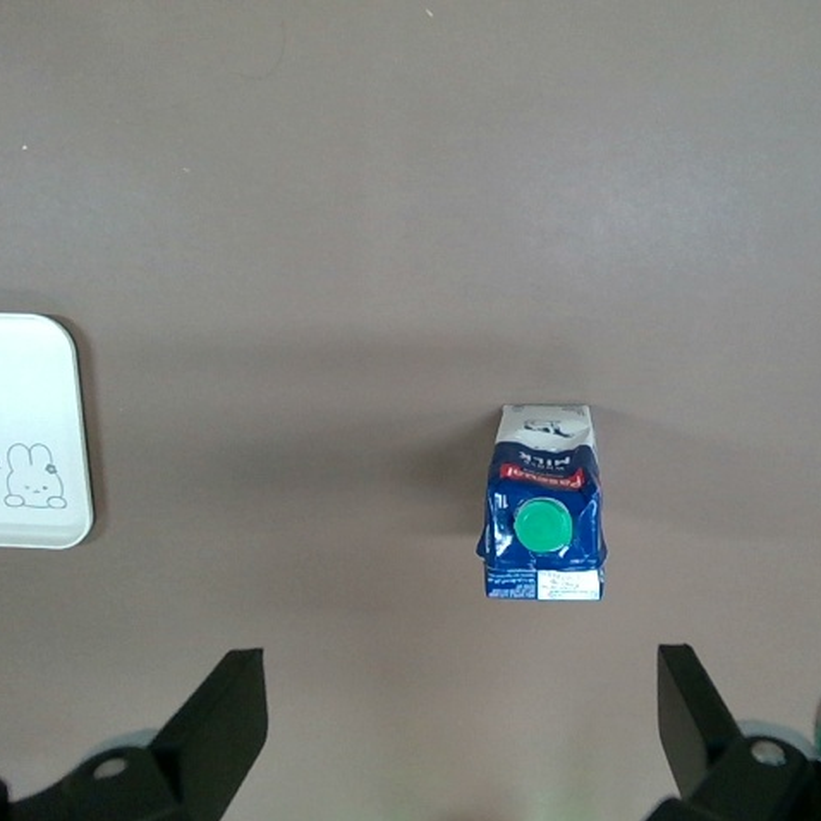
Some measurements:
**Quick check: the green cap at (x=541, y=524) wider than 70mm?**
No.

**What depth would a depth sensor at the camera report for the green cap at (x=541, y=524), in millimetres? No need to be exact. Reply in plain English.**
It's about 390mm away.

